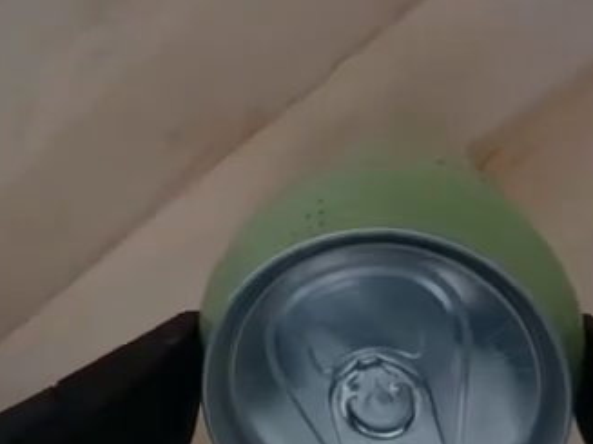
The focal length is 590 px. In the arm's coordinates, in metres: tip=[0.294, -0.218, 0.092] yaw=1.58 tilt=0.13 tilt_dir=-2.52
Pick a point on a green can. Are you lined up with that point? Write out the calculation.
Green can: at (388, 363)
Going straight down, the gripper lands at: (388, 343)
Error right in the picture ≈ 0.000 m
Error up in the picture ≈ 0.004 m
Picture right, in the arm's axes = (cos(yaw), sin(yaw)) = (cos(1.58), sin(1.58)) = (-0.009, 1.000)
Picture up, in the arm's axes = (-sin(yaw), cos(yaw)) = (-1.000, -0.009)
Move = error right · picture right + error up · picture up = 0.000 · (-0.009, 1.000) + 0.004 · (-1.000, -0.009) = (-0.004, 0.000) m
Target = tip + move = (0.294, -0.218) + (-0.004, 0.000) = (0.290, -0.218) m
Distance to move = √((-0.004)² + 0.000²) = 0.004 m
Lined up (within 0.02 m)? 0.004 < 0.02, so yes
